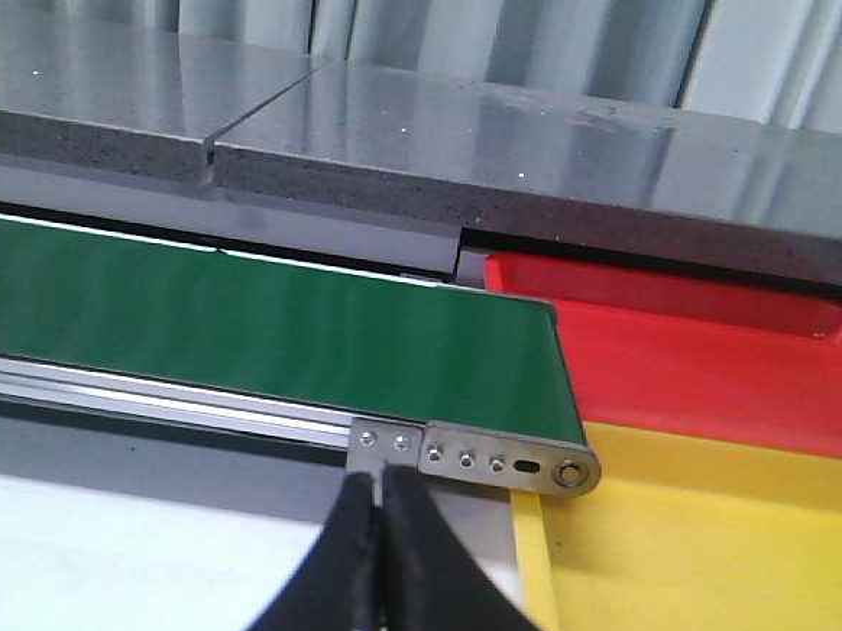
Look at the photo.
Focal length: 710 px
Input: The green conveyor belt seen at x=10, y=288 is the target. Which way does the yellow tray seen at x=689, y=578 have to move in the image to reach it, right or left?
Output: left
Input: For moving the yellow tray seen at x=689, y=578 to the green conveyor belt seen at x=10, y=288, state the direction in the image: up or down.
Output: up
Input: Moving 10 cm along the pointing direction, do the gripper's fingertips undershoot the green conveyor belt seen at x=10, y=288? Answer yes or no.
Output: yes
